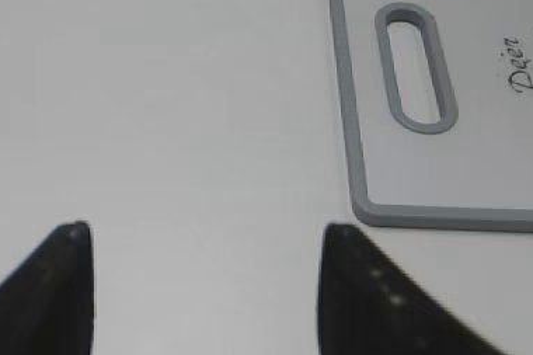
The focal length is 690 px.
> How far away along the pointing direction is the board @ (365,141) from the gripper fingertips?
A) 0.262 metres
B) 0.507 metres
A
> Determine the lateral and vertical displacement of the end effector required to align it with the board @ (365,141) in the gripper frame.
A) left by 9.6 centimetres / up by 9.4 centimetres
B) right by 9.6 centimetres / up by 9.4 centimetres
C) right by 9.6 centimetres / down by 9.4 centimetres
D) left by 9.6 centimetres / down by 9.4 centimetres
C
